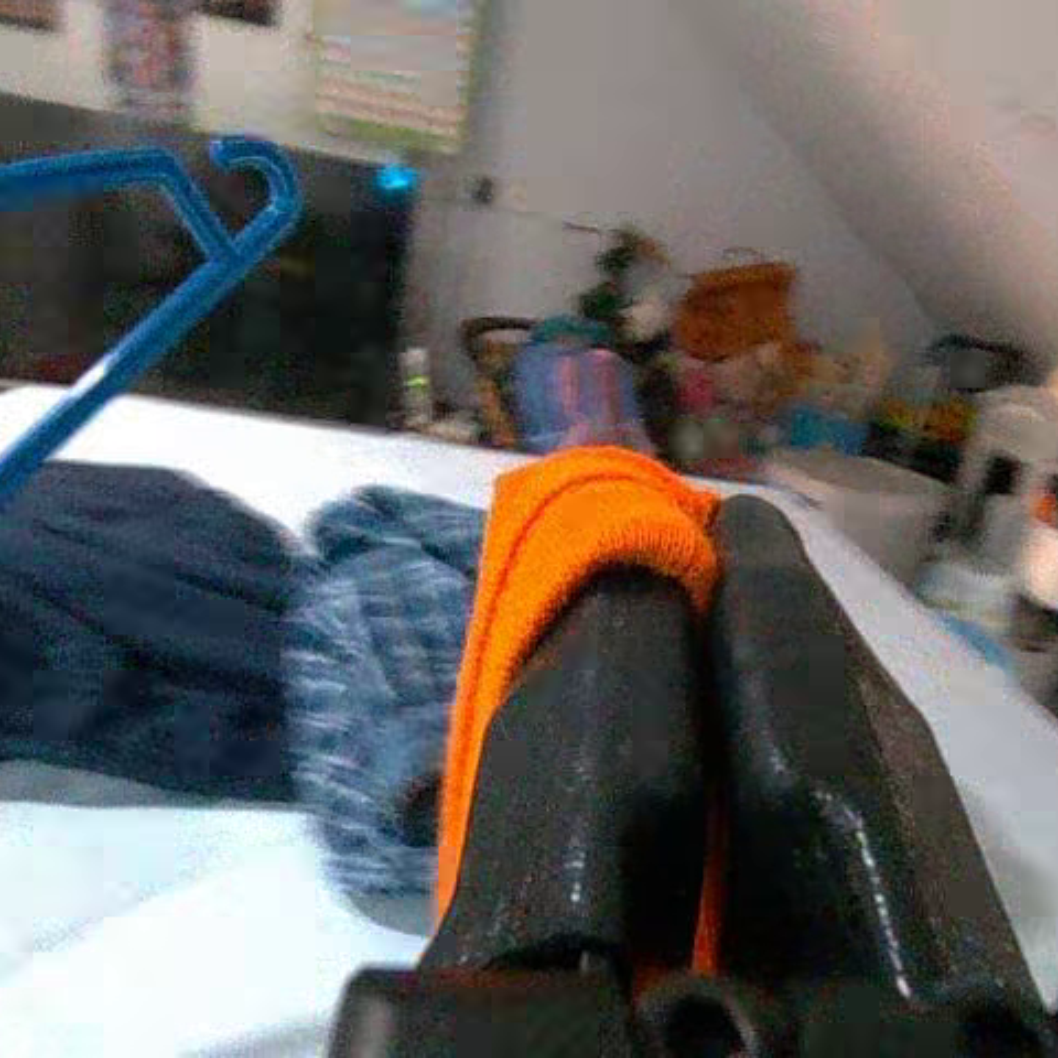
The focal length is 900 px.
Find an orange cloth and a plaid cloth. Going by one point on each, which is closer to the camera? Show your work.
Orange cloth: at (585, 512), depth ≈ 7.8 cm
Plaid cloth: at (380, 618), depth ≈ 33.7 cm
Comparison: 7.8 < 33.7
Closer: orange cloth
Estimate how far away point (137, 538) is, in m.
0.414
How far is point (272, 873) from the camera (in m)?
0.309
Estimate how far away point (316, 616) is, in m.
0.363
